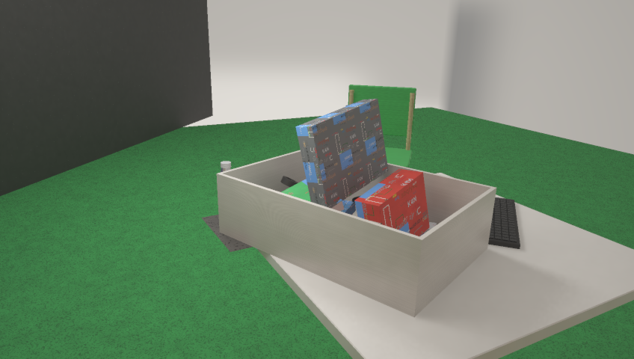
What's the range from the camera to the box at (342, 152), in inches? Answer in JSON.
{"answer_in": 45.2}
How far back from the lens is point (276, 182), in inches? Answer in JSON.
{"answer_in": 55.3}
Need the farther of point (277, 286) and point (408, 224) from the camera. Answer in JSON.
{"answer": "point (277, 286)"}
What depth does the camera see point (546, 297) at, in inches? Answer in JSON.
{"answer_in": 39.4}
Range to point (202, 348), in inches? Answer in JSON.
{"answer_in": 71.1}
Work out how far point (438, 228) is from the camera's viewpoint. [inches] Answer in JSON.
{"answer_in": 36.2}
